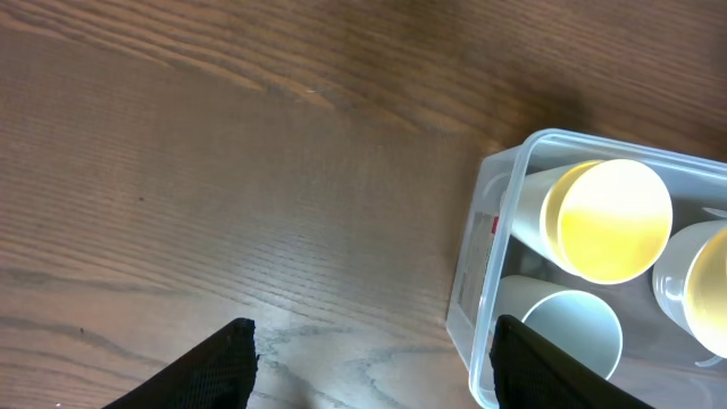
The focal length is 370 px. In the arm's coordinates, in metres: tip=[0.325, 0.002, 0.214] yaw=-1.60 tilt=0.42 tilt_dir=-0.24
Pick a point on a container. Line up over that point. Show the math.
Container: pixel (670, 373)
Going straight down, the gripper lands at: (340, 232)
Gap right in the image ≈ 0.320 m
Gap up in the image ≈ -0.138 m
Image right, in the arm's axes = (cos(yaw), sin(yaw)) = (cos(-1.60), sin(-1.60)) = (-0.029, -1.000)
Image up, in the arm's axes = (-sin(yaw), cos(yaw)) = (1.000, -0.029)
Move = gap right * image right + gap up * image up = 0.320 * (-0.029, -1.000) + (-0.138) * (1.000, -0.029) = (-0.147, -0.316) m
Target = tip + move = (0.325, 0.002) + (-0.147, -0.316) = (0.178, -0.314) m
Distance to move = sqrt((-0.147)^2 + (-0.316)^2) = 0.349 m
Lined up to begin with (within 0.02 m)? 0.349 >= 0.02, so no
